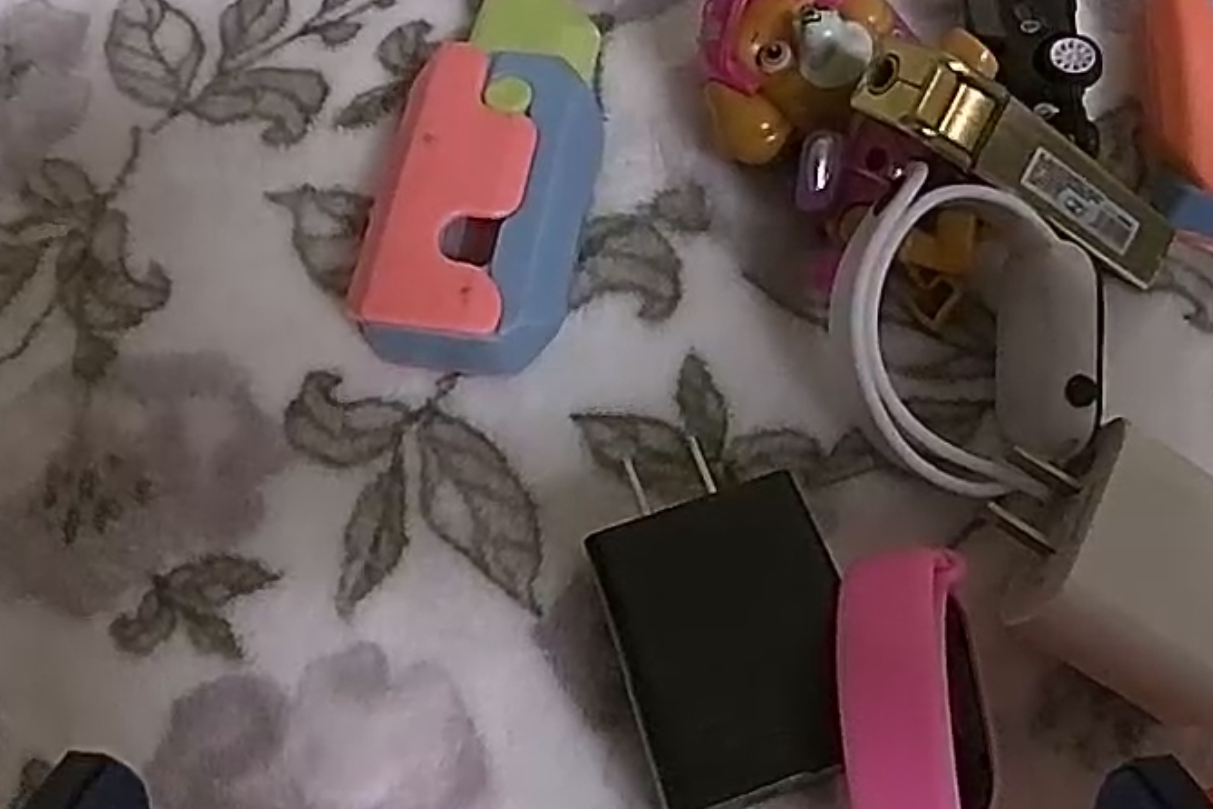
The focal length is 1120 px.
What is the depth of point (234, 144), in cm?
24.5
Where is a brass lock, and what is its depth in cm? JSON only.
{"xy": [1003, 144], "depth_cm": 18.4}
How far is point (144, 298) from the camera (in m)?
0.232
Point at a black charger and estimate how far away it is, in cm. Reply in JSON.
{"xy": [720, 657], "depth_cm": 17.4}
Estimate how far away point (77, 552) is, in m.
0.212
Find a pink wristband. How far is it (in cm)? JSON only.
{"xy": [914, 737], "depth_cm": 15.2}
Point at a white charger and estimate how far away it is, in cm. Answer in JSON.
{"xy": [1154, 586], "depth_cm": 17.5}
